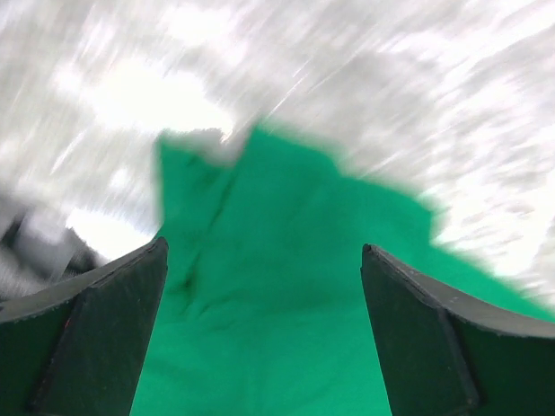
### Can you tell how much farther the camera is from pixel (271, 393) than from pixel (110, 241)?
1.8in.

### Which is more close to camera, pixel (467, 68) or pixel (524, 311)?
Pixel (467, 68).

### Is pixel (334, 135) or is pixel (187, 22) the farther one from the camera?
Pixel (334, 135).

### From the camera, how far is pixel (334, 400)?
11.9in.

